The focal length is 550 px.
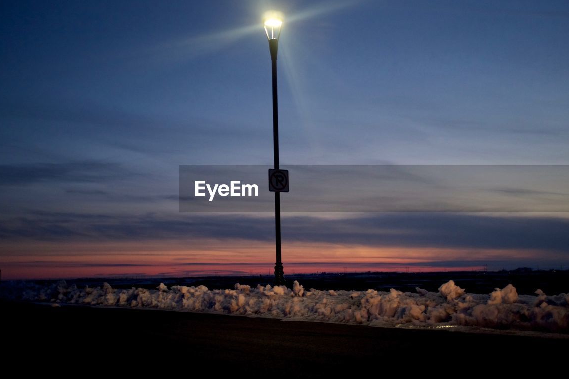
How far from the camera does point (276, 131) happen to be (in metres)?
17.2

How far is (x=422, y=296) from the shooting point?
13263 millimetres

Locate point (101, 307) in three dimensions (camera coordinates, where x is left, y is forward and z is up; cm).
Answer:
(660, 1969, -425)

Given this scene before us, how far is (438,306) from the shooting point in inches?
440

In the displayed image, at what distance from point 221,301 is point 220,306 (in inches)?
8.8

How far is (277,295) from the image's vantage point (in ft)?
52.2

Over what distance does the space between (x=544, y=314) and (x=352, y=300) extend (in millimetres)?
5527

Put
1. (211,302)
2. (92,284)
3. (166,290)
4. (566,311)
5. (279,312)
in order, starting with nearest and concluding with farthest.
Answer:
(566,311)
(279,312)
(211,302)
(166,290)
(92,284)

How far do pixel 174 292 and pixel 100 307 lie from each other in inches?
109

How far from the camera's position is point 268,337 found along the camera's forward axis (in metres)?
9.77

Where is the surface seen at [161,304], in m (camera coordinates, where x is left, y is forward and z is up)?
(4.20, 18.61, -3.91)

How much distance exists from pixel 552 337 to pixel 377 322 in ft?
11.5

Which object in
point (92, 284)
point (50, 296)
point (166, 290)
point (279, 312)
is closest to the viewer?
point (279, 312)

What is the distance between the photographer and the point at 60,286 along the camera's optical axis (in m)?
26.5

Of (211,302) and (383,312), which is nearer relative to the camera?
(383,312)

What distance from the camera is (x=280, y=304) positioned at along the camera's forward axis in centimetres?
1452

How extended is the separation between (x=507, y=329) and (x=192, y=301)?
33.5ft

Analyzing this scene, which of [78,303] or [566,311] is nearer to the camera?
[566,311]

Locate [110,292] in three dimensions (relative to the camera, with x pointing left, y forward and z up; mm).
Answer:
(7204, 22536, -4240)

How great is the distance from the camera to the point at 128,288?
30.3m

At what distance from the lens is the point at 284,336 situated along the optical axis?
9.80 metres

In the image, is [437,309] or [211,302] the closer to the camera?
[437,309]

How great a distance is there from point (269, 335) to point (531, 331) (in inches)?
180
